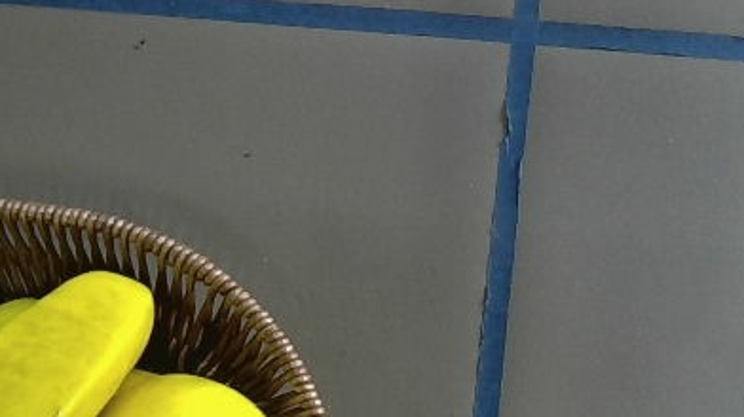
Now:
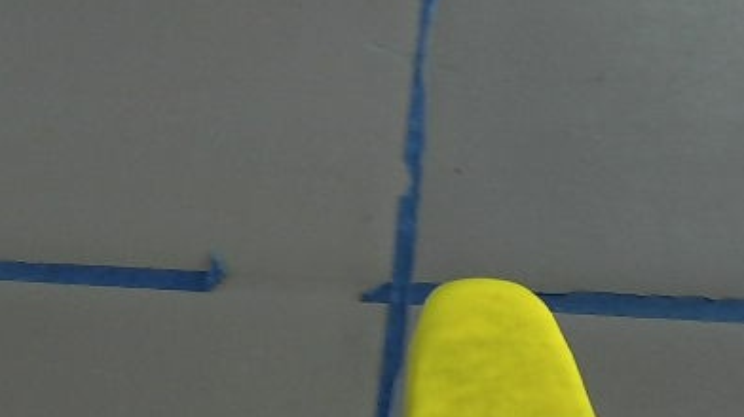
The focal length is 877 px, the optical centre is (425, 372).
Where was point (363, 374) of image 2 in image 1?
out of view
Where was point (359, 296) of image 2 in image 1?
out of view
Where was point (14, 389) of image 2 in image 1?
out of view
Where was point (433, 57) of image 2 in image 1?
out of view
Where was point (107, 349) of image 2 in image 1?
out of view
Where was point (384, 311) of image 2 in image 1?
out of view
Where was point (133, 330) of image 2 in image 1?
out of view
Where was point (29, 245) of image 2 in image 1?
out of view
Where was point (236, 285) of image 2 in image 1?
out of view
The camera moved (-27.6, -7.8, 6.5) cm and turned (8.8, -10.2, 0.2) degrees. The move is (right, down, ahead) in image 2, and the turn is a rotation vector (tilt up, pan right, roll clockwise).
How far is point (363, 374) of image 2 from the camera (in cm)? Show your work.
In image 1: out of view, so can't triangulate
Depth by eye ≈ 39.3 cm
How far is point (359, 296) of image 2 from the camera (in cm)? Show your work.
In image 1: out of view, so can't triangulate
Depth by eye ≈ 39.8 cm
